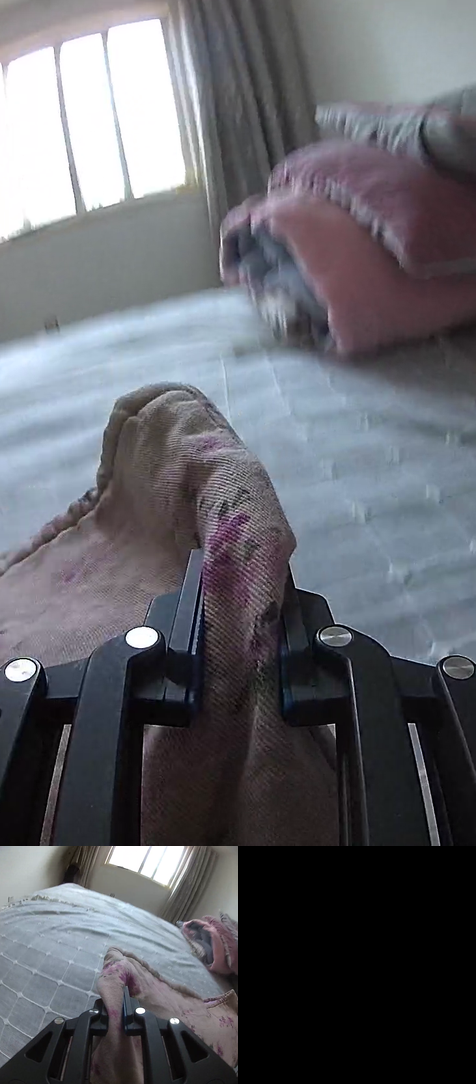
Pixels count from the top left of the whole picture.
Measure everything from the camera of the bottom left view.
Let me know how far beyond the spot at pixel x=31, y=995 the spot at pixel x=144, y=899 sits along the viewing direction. The range offset of the spot at pixel x=144, y=899 beyond the spot at pixel x=31, y=995 is 166.1 cm.
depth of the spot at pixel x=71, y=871 From where the picture was taken, the spot at pixel x=71, y=871 is about 123.4 cm away.
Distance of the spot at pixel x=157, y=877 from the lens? In camera coordinates, the spot at pixel x=157, y=877 has a depth of 164.5 cm.
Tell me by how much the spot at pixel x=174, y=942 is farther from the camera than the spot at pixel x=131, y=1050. The distance from the camera to the spot at pixel x=174, y=942 exceeds that to the spot at pixel x=131, y=1050 by 63.9 cm.
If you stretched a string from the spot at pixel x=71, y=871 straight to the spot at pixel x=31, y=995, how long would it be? The straight-line distance between the spot at pixel x=71, y=871 and the spot at pixel x=31, y=995 is 199.5 cm.
